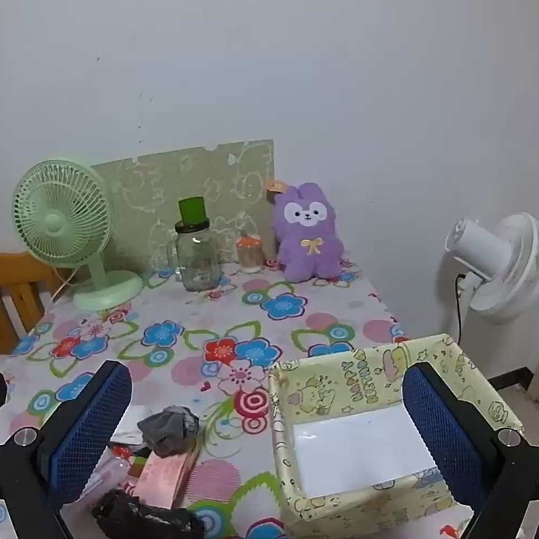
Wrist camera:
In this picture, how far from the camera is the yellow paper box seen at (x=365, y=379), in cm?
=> 32.8 cm from the camera.
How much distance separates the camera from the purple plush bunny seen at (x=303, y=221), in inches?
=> Depth: 27.4 in.
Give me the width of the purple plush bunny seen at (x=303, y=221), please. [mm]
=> My estimate is 125 mm.
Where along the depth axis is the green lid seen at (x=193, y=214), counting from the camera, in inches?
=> That's 25.6 in.
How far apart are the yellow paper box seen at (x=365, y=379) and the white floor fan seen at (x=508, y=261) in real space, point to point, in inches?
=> I'd say 23.1 in.
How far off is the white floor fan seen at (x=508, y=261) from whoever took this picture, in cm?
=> I'd estimate 65.1 cm.
